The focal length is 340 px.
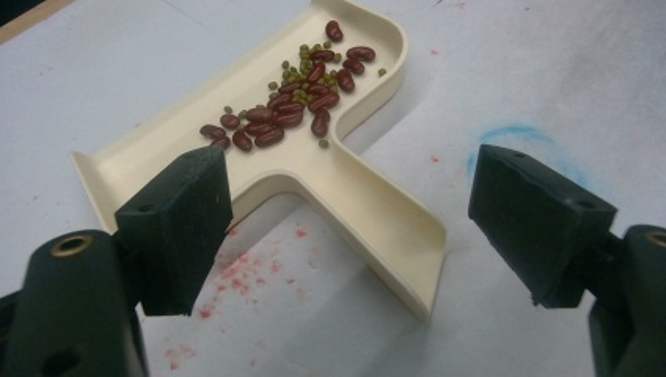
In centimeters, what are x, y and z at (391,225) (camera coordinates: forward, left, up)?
(14.3, -2.5, -1.5)

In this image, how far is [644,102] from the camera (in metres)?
0.149

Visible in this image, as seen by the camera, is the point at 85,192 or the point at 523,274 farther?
the point at 85,192

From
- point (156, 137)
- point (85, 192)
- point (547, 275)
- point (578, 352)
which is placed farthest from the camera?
point (156, 137)

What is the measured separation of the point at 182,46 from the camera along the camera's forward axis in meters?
0.241

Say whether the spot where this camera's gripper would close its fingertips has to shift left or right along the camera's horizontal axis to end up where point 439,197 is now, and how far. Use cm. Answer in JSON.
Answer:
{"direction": "right", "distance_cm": 4.1}

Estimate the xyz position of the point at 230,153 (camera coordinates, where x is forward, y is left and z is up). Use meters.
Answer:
(0.181, 0.055, 0.019)

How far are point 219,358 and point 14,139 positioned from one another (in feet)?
0.706

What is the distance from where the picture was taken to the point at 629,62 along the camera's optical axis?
0.161 meters

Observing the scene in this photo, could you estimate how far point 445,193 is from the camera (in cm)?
14.6

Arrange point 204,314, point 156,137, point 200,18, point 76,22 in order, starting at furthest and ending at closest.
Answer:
1. point 76,22
2. point 200,18
3. point 156,137
4. point 204,314

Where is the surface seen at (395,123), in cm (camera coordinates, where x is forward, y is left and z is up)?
(17.0, -3.1, 3.3)

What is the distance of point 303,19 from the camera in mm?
227

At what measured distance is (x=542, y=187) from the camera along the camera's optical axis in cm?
7.6

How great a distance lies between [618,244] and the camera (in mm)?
68

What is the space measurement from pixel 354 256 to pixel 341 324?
2.7 cm

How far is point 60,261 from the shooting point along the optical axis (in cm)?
6.5

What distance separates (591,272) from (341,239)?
9.0cm

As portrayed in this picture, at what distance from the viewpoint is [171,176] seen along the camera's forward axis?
86 mm

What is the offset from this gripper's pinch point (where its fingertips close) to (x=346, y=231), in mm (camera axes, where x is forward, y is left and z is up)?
(31, -1, -22)

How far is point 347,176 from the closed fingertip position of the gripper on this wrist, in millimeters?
52

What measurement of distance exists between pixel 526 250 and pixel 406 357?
6.1cm

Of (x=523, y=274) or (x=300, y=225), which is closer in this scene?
(x=523, y=274)

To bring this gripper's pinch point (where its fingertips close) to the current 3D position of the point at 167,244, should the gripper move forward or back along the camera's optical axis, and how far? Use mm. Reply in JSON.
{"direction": "back", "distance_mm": 36}

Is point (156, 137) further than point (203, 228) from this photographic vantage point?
Yes

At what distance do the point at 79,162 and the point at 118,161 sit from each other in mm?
18

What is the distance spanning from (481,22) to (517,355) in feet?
0.569
